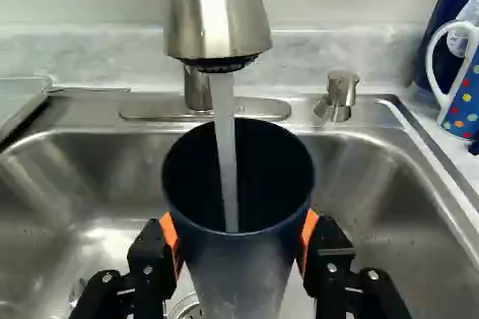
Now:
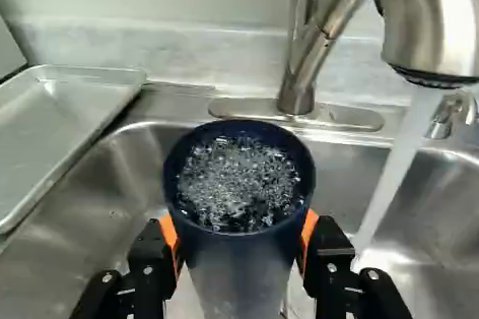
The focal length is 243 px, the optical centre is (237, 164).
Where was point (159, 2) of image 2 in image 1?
[57, 5]
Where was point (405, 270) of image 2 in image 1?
hidden
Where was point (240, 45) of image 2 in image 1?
[147, 44]
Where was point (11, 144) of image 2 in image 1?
out of view
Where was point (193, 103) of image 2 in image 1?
[104, 107]
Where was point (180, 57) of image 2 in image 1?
[88, 60]
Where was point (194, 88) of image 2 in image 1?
[108, 92]
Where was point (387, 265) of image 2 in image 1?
hidden
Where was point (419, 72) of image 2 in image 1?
[185, 61]
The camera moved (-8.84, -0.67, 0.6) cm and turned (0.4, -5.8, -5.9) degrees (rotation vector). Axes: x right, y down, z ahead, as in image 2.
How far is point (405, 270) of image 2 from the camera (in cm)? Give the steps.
In image 1: hidden, so can't triangulate
Depth ~ 39.7 cm
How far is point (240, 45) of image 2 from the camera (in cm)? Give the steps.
In image 1: (147, 44)
Lens distortion: small
With the camera's turn undone = (147, 44) rotated by (-0.4, 5.8, 5.9) degrees = (186, 42)
Disparity in x = 186 - 240 = -54 px
Pixels from centre = 186 - 237 = -51 px
Depth = (focal length * move right - pixels from centre * move ahead) / disparity = (243 * (-8.84) - (-51) * 0.6) / (-54) = (-2148.12 - (-30.6)) / (-54) = -2117.52 / (-54) = 39.2 cm
